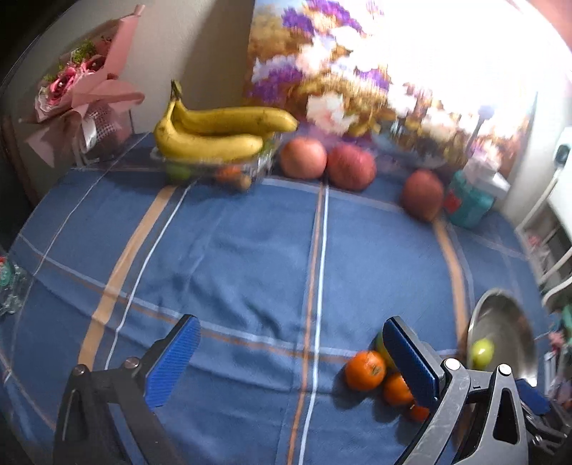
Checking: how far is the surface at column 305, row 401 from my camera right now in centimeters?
15.8 cm

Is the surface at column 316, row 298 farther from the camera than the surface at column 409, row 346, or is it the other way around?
the surface at column 316, row 298

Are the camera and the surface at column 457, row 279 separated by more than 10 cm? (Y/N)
Y

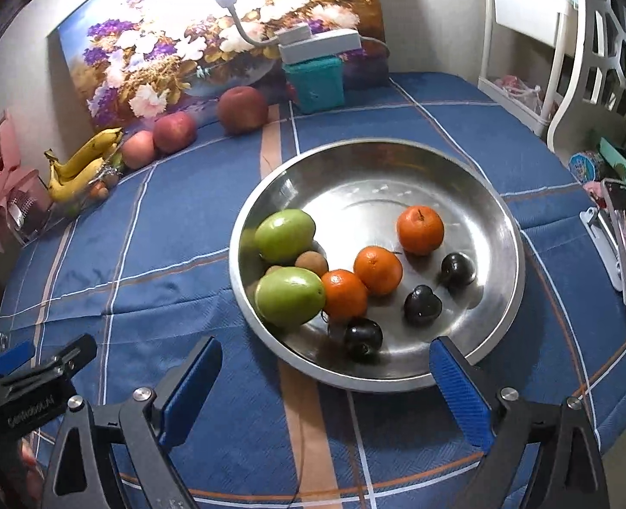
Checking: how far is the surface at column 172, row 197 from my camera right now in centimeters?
30.7 cm

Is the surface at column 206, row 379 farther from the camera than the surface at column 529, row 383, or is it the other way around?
the surface at column 529, row 383

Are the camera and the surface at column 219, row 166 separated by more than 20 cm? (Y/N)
Y

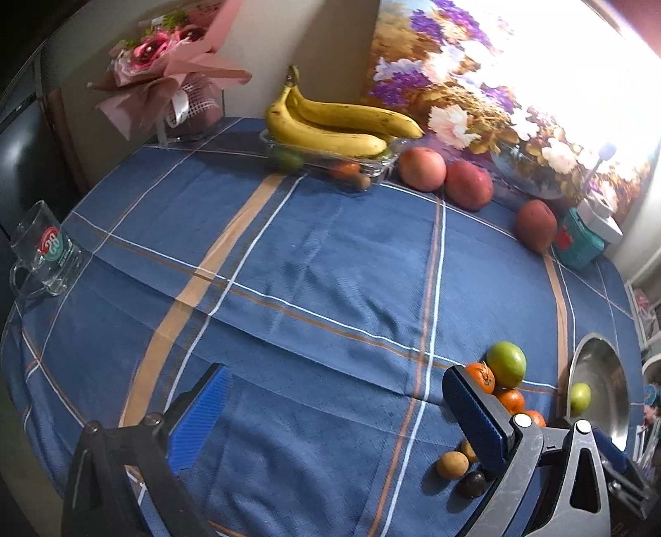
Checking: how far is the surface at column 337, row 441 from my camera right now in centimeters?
16.8 cm

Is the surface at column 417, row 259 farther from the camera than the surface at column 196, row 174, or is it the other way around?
the surface at column 196, row 174

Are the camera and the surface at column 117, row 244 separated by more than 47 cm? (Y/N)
N

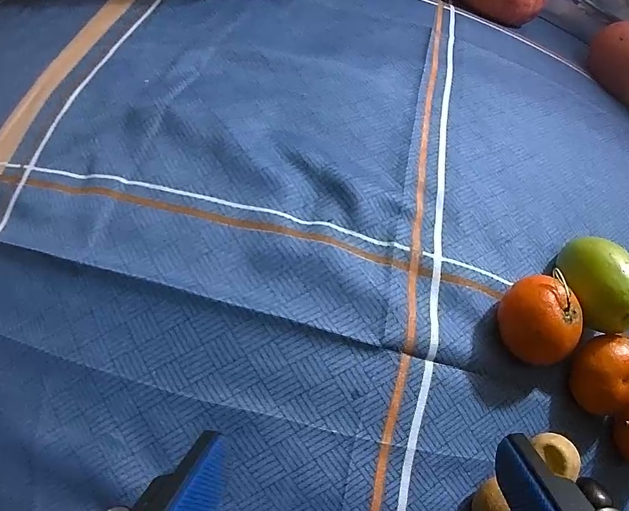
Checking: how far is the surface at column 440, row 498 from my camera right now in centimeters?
11.7 cm

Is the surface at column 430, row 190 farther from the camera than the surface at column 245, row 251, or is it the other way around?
the surface at column 430, row 190

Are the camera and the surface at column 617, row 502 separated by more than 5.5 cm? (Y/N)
Y

